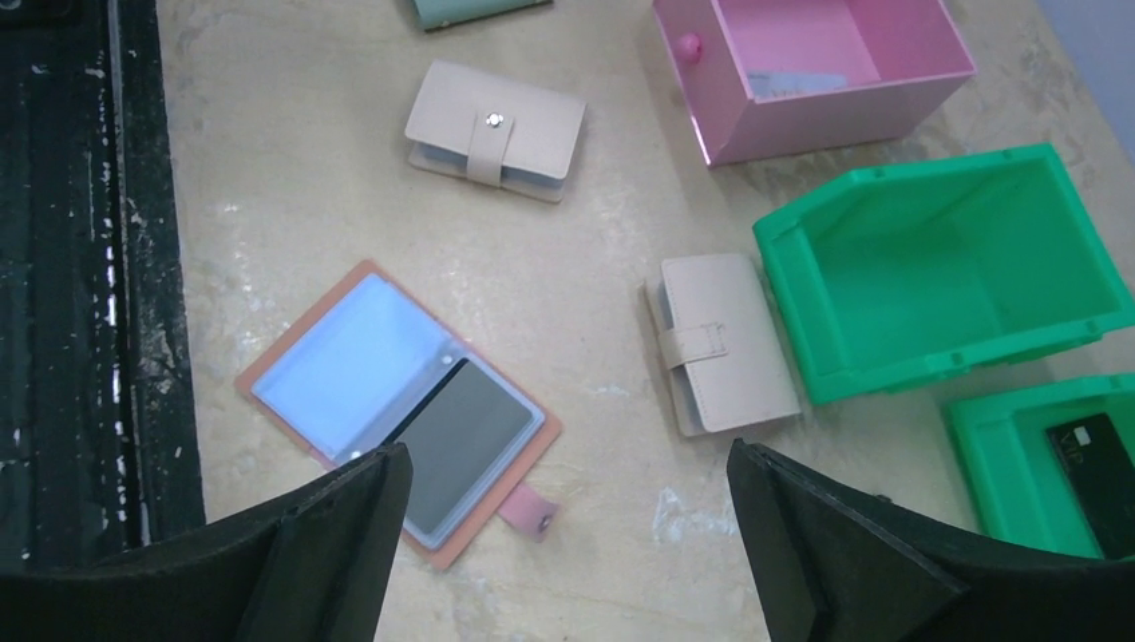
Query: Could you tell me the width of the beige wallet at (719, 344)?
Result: 2.9 in or so.
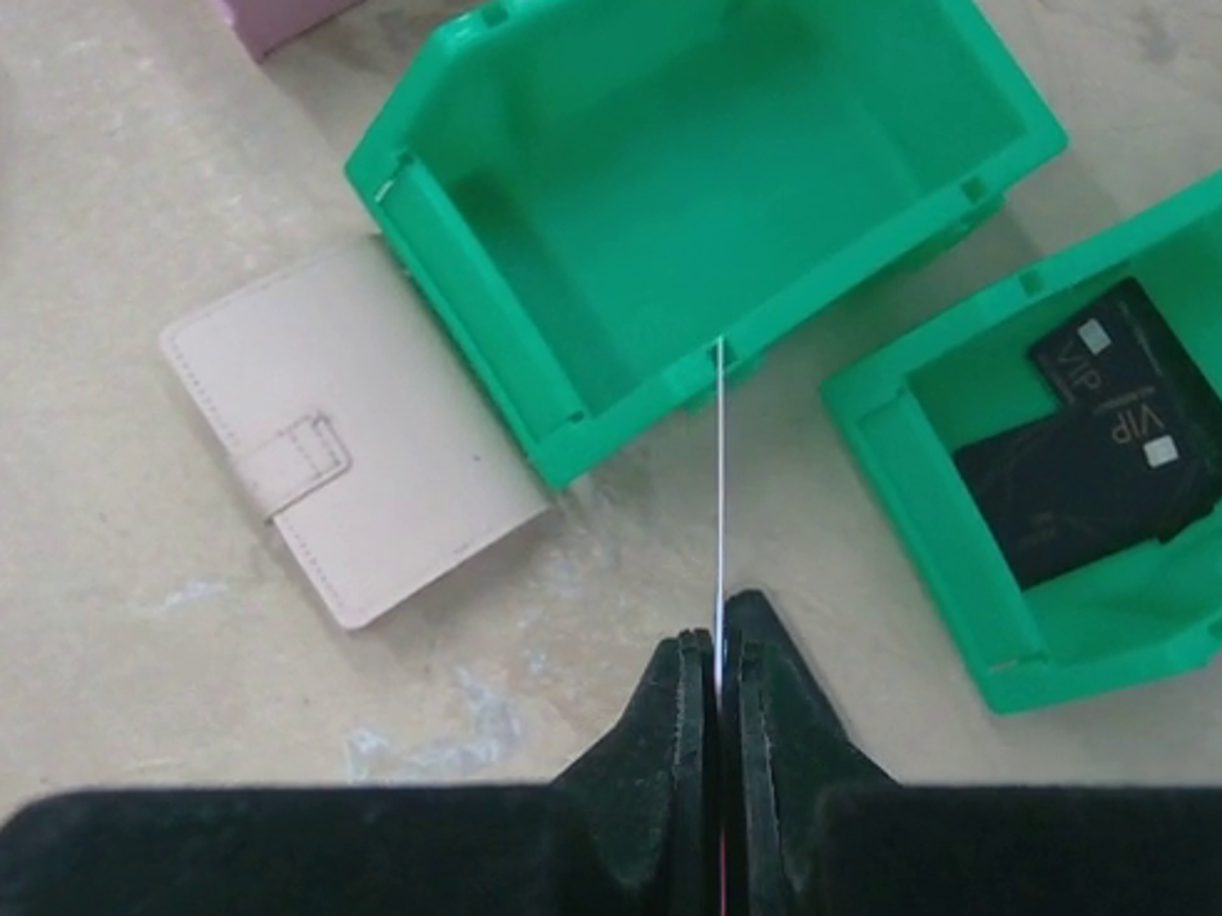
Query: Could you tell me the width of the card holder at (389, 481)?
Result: 2.9 in or so.
